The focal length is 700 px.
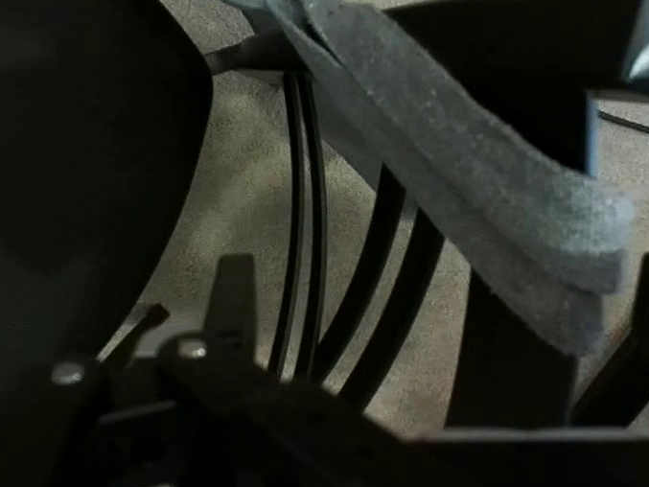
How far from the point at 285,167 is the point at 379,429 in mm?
1057

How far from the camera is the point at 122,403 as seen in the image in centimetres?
11.3

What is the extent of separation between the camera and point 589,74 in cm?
15.0

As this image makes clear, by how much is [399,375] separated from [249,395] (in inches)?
44.71

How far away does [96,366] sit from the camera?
0.113 metres

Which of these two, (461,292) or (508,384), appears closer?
(508,384)

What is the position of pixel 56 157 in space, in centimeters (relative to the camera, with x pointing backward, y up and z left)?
(-55.6, 6.8, 21.4)

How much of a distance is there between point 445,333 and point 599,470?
1.127 m

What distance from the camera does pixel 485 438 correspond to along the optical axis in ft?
0.329

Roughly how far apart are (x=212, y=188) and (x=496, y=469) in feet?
3.516

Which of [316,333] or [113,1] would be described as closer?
[316,333]

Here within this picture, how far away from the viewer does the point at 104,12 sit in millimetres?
547

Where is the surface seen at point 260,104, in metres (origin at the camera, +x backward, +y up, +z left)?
(-1.115, 0.222, 0.103)

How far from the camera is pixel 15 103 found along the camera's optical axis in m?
0.538

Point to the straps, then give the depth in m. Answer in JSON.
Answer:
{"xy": [448, 133], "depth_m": 0.206}

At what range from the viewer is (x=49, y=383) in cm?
10.7

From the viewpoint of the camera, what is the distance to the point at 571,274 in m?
0.168
